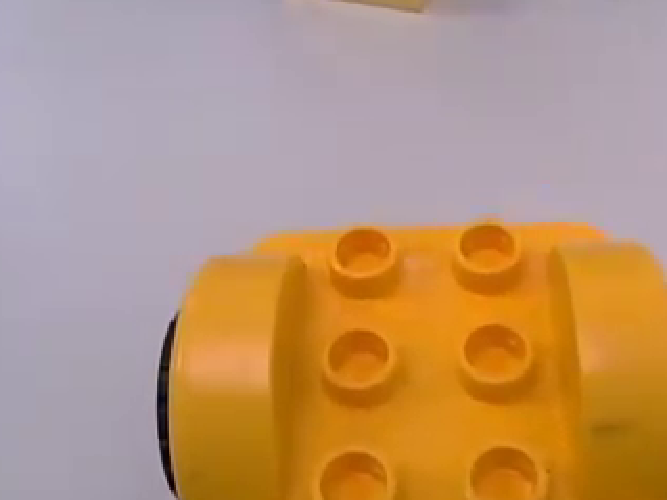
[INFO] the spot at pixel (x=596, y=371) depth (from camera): 8.4cm
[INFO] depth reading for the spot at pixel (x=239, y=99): 17.1cm
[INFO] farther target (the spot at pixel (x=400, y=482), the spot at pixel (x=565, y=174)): The spot at pixel (x=565, y=174)
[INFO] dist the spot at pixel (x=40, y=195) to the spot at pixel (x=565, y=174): 9.7cm
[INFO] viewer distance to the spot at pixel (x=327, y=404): 9.5cm
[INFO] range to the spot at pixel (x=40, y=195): 16.1cm
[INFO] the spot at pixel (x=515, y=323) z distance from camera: 9.8cm
